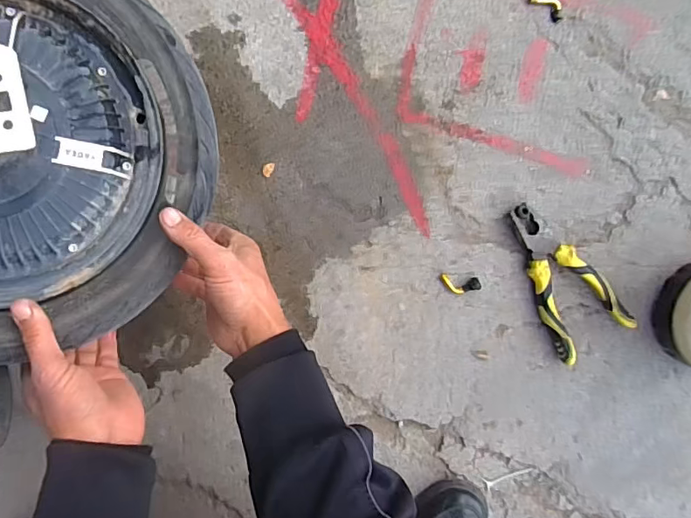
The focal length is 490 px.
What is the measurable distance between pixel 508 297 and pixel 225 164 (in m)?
0.370

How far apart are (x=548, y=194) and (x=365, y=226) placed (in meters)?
0.212

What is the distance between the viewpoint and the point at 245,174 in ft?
1.863

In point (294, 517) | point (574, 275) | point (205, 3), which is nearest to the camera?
point (294, 517)

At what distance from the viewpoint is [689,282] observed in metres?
0.576

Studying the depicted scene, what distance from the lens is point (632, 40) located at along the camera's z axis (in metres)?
0.589

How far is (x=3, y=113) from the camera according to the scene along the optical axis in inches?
12.55

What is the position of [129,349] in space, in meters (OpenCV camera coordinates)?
(-0.261, 0.110, 0.571)

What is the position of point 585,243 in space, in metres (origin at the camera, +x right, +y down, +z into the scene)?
(0.278, -0.018, 0.606)

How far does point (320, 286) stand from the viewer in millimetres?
587

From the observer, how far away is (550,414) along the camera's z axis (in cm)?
62.4

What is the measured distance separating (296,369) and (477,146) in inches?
13.44

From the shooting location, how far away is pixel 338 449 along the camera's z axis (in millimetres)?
352

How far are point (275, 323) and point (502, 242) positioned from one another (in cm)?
31.8

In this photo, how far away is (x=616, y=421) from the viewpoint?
627 millimetres

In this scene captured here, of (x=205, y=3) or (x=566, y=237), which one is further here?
(x=566, y=237)

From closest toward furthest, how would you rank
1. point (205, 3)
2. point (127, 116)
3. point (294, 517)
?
point (294, 517) < point (127, 116) < point (205, 3)

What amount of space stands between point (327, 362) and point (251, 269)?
0.776ft

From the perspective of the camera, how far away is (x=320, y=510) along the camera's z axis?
338 mm

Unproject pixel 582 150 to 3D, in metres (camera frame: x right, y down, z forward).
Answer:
(0.266, -0.122, 0.592)

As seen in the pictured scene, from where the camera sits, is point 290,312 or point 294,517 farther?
point 290,312

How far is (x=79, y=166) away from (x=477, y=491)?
1.853ft
